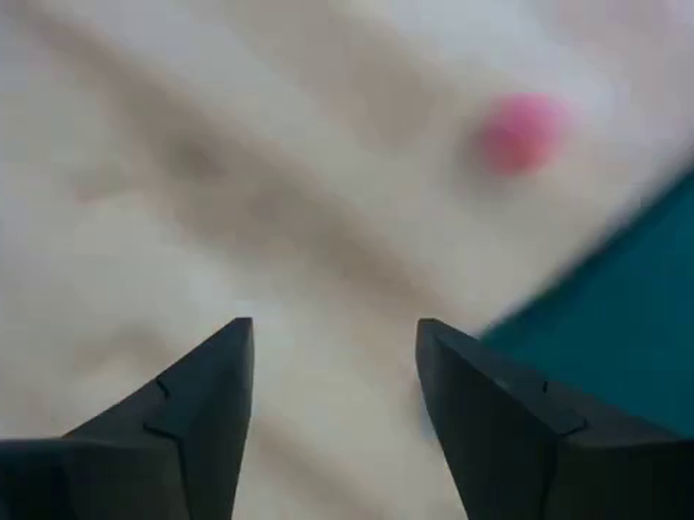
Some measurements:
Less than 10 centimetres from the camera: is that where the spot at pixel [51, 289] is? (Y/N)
N
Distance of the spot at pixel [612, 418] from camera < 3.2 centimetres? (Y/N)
N
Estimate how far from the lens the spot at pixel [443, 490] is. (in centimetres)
24 centimetres
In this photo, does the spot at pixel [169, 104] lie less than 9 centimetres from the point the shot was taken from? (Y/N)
N
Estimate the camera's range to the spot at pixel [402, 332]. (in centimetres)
23 centimetres
